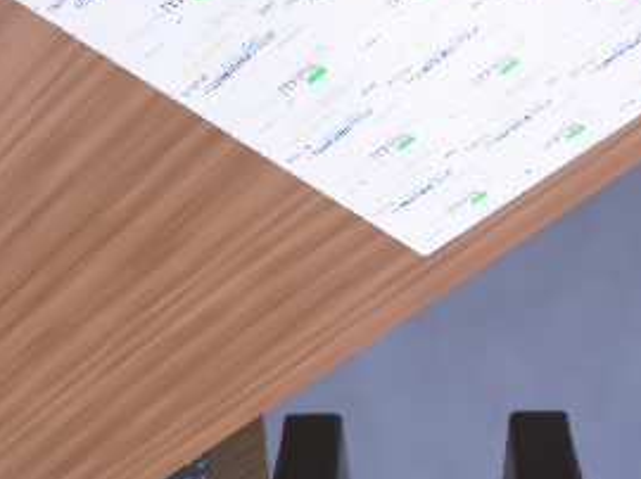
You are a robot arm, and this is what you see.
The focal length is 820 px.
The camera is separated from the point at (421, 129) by 12.4 inches.
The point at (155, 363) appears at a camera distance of 17.2 inches.
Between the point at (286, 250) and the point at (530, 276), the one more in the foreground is the point at (286, 250).
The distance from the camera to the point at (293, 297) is 16.1 inches.
